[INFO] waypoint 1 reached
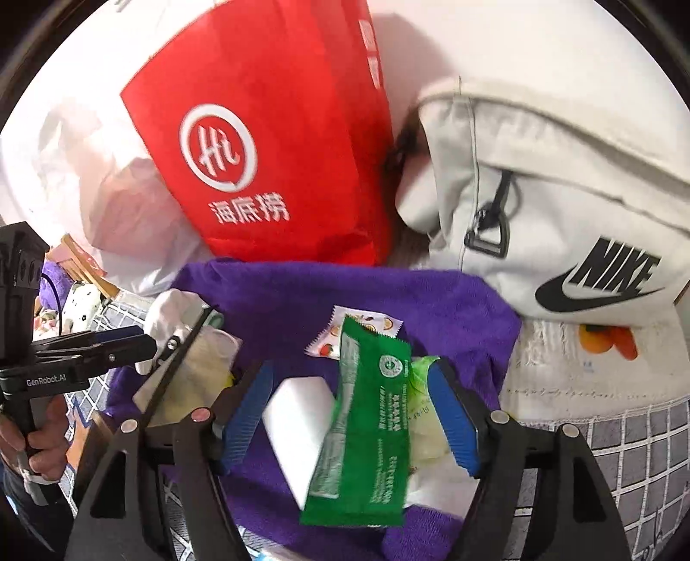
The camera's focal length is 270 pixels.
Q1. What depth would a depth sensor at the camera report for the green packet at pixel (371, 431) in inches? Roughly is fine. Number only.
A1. 5

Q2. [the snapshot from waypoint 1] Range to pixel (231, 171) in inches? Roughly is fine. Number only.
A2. 7

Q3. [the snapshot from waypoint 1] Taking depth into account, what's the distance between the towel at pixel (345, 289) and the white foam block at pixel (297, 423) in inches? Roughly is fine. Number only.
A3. 5

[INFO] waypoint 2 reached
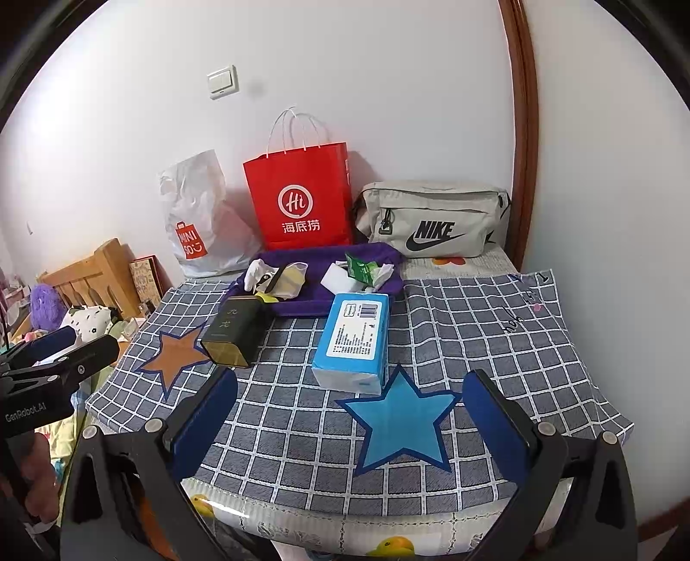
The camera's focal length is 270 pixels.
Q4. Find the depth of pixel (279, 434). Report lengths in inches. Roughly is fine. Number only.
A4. 12

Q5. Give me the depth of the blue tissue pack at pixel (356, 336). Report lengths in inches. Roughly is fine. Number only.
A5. 14

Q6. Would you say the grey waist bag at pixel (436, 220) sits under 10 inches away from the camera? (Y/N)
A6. N

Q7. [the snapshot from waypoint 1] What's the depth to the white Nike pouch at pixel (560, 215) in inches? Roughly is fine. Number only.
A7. 5

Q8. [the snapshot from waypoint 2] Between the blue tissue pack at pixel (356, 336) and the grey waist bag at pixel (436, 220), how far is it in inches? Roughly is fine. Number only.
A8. 14

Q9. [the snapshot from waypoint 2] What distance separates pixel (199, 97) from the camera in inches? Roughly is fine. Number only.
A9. 20

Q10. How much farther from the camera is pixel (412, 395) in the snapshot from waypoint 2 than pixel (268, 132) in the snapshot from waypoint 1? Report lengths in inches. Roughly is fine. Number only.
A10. 7

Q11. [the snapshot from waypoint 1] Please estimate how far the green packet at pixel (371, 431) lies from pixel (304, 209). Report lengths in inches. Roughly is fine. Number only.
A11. 7

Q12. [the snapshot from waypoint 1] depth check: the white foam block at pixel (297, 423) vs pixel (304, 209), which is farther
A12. pixel (304, 209)

